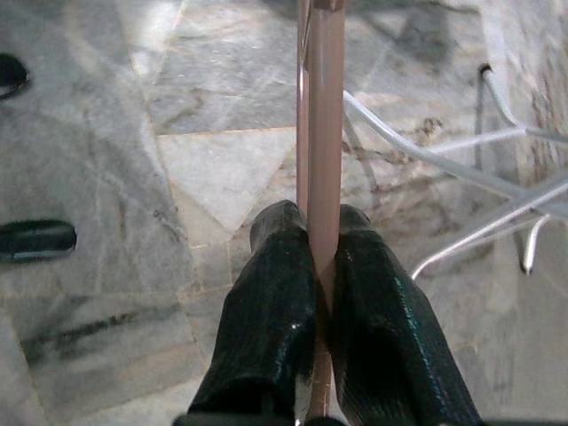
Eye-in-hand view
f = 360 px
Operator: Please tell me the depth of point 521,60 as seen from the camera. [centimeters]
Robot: 109 centimeters.
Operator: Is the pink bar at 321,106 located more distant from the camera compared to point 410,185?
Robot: No.
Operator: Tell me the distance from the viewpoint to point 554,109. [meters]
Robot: 1.15 meters.
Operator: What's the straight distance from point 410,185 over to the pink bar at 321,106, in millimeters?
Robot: 936 millimeters.
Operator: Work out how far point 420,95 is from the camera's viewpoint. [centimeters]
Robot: 95 centimeters.
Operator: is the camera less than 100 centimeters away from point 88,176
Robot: Yes.
